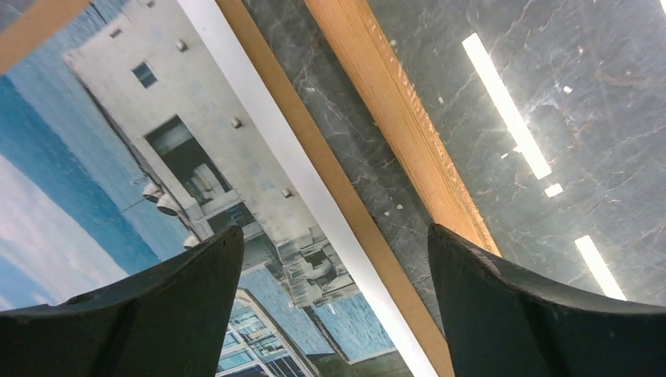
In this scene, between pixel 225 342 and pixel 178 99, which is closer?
pixel 178 99

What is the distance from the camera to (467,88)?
14.8 centimetres

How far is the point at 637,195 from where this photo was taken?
0.160 meters

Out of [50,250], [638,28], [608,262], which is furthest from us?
[50,250]

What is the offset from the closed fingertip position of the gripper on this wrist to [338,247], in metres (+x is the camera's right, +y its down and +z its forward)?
(0.002, 0.012, 0.033)

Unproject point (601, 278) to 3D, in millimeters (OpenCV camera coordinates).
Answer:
(140, 47, 179)

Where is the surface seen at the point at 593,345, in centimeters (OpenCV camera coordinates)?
(4.1, 2.5, 5.4)

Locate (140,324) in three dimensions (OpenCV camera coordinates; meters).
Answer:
(-0.042, 0.029, 0.071)

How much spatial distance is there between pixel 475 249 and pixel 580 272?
0.111 meters

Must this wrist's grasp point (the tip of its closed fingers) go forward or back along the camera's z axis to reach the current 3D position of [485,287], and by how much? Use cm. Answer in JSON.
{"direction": "back", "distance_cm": 5.8}

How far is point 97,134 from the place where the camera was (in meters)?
0.169

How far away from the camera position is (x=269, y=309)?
20.3cm

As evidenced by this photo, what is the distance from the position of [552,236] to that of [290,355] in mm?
167

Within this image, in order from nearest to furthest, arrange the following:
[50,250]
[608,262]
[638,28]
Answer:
[638,28]
[608,262]
[50,250]

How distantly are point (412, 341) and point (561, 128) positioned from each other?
5.52 inches

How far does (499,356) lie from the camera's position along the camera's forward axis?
8.4cm

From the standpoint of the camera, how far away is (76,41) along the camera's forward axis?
153 mm

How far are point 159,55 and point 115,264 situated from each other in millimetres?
126

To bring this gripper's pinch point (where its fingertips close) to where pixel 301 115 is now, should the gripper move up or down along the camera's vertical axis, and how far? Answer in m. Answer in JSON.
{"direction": "up", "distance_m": 0.053}

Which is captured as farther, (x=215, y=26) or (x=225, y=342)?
(x=225, y=342)

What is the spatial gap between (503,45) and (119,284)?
0.160m

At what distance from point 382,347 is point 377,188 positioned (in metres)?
0.104

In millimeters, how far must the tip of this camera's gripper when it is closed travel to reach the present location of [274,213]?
43

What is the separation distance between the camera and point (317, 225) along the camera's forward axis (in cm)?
17.8

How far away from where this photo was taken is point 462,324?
108 mm

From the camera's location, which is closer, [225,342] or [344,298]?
[344,298]

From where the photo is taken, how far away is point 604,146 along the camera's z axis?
15.2 cm
